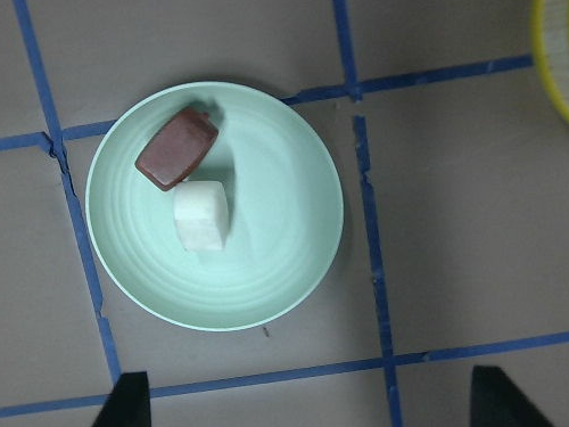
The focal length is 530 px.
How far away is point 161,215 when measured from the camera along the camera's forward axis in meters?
0.431

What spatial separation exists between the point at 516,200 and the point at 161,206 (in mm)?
291

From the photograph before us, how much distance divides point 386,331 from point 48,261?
29.7 cm

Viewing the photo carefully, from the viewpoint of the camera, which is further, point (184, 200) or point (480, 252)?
point (480, 252)

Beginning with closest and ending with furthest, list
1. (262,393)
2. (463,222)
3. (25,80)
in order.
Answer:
(25,80) < (463,222) < (262,393)

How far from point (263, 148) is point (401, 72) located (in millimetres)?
122

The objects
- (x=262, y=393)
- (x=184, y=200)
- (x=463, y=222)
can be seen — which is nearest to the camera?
(x=184, y=200)

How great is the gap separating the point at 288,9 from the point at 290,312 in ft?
0.818

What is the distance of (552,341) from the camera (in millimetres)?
473

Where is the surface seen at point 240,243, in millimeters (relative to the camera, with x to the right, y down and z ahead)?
(-36, 24, 438)

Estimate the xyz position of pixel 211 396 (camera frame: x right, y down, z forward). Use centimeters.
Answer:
(-6.6, 16.5, 48.1)

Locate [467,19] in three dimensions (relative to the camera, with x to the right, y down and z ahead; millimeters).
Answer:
(139, -147, 401)

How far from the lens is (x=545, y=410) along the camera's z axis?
0.491 meters

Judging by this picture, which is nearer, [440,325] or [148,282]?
[148,282]

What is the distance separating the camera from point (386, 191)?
1.425ft

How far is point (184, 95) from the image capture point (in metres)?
0.391

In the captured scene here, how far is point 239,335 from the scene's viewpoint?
1.529ft

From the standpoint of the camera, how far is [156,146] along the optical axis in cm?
37.6

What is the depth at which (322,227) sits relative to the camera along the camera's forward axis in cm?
42.4

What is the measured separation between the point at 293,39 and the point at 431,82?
0.371 feet

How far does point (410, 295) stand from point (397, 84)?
178 millimetres

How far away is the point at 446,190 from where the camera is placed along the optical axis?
436mm

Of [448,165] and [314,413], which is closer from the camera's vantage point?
[448,165]
